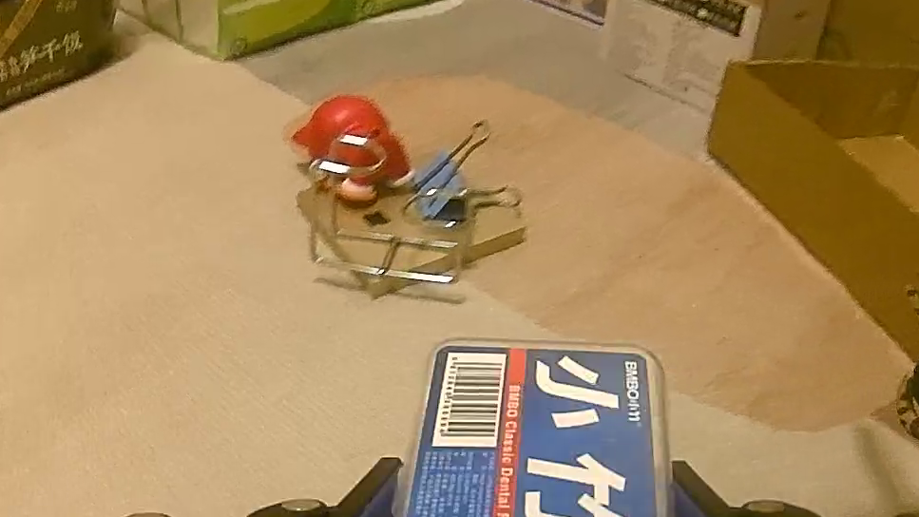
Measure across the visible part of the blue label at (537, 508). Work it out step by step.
True size ≈ 4.4 cm
Edges: (407, 506), (657, 511)
Size in the image = √((657 − 407)² + (511 − 506)²) = 250 px
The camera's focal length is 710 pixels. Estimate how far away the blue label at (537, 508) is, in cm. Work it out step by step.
Depth = focal length × true size ÷ size in the image = 710 × 4.4 ÷ 250 = 12.5 cm
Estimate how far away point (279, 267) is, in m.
0.320
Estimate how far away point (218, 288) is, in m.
0.305
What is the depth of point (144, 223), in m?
0.333
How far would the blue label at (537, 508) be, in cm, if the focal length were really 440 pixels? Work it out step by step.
Depth = focal length × true size ÷ size in the image = 440 × 4.4 ÷ 250 = 7.7 cm
